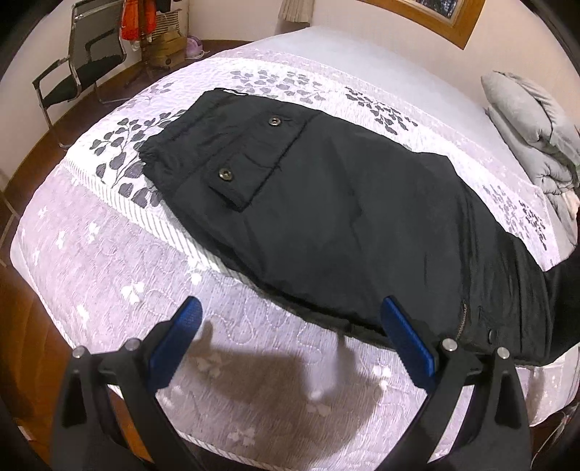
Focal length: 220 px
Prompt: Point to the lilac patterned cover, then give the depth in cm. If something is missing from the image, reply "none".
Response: (108,253), 15.6 centimeters

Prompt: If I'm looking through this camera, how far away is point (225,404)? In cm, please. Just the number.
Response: 12.4

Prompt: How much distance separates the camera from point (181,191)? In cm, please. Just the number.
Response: 15.3

